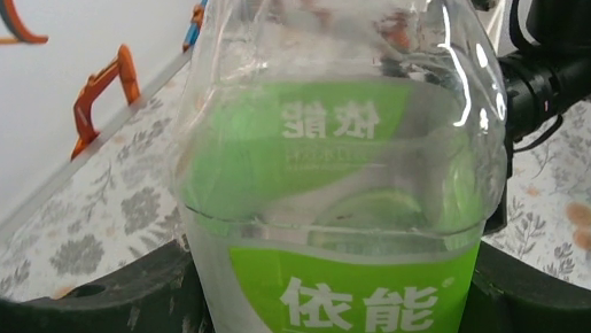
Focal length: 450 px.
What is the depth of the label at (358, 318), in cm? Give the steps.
Physical span ≈ 3.6 cm
Edges: (262, 319), (461, 318)
Span in the image = √((461 − 262)² + (319 − 318)²) = 199 px
Depth = focal length × physical span / span in the image = 450 × 3.6 / 199 = 8.1 cm
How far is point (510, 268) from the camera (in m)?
0.088
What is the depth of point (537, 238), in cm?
58.5
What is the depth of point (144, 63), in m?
0.776
